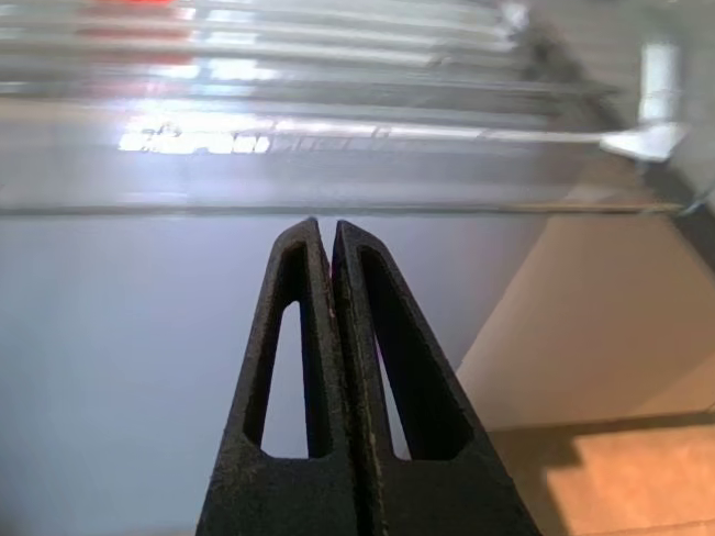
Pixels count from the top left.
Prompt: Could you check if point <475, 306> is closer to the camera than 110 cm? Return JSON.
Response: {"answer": true}

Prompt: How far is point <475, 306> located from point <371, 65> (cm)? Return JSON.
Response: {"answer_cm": 33.5}

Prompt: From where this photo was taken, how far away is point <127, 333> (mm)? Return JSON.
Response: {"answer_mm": 645}

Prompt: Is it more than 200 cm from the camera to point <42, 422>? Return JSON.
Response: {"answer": false}

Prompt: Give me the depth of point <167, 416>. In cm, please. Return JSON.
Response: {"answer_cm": 77.4}

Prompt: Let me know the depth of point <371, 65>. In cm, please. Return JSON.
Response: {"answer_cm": 50.4}

